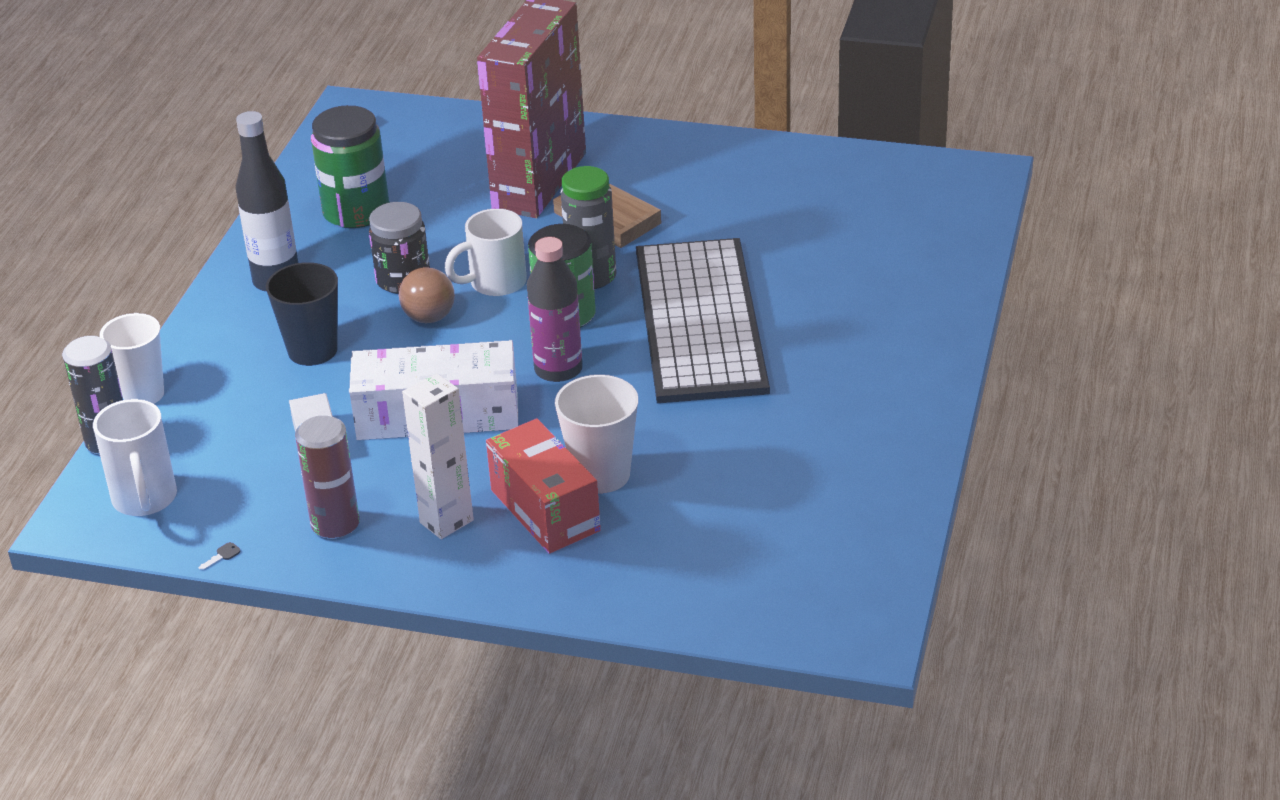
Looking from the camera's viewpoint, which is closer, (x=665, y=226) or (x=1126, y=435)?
(x=665, y=226)

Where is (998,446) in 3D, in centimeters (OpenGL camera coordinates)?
(57.7, -7.5, -371.6)

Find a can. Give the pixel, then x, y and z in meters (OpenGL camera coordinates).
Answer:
(91, 382), at (-0.602, 0.019, -2.535)

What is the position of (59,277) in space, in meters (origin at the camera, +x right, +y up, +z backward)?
(-1.054, 0.222, -4.194)

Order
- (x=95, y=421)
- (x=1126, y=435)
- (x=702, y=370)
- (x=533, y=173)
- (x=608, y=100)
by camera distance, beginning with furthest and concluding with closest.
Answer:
(x=608, y=100) > (x=1126, y=435) > (x=533, y=173) > (x=702, y=370) > (x=95, y=421)

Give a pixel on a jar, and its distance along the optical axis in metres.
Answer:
(592,216), 2.743 metres

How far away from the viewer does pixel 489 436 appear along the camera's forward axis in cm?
260.2

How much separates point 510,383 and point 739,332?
301 mm

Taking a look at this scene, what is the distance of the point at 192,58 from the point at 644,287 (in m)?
2.286

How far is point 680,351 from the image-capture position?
8.802ft

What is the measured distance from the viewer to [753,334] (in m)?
2.708

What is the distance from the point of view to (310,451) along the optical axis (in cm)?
239.8

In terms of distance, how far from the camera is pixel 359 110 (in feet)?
9.524

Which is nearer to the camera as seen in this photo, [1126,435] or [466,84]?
[1126,435]

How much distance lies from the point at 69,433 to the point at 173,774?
0.821 meters

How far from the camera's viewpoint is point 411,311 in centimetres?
274.1

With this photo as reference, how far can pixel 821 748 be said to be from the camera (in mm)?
3221

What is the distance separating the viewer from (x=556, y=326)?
2.625m

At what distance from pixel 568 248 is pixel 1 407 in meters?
1.577
